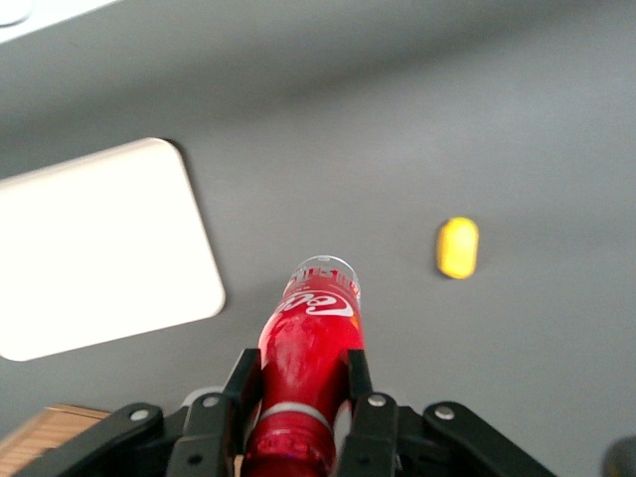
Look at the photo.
Need depth of pixel [28, 253] from the camera.
1) 11.1 inches 2) 22.2 inches
2) 22.2 inches
distance camera pixel [510, 295]
1) 10.8 inches 2) 21.7 inches
2) 21.7 inches
distance camera pixel [97, 110]
1) 14.0 inches 2) 20.6 inches
2) 20.6 inches
Along the viewing direction, how far away is pixel [516, 152]?
1) 4.6 inches 2) 7.5 inches 3) 12.3 inches 4) 20.2 inches
4) 20.2 inches
How far from the camera would you say pixel [532, 248] is?
1) 38.1 inches 2) 21.2 inches
2) 21.2 inches
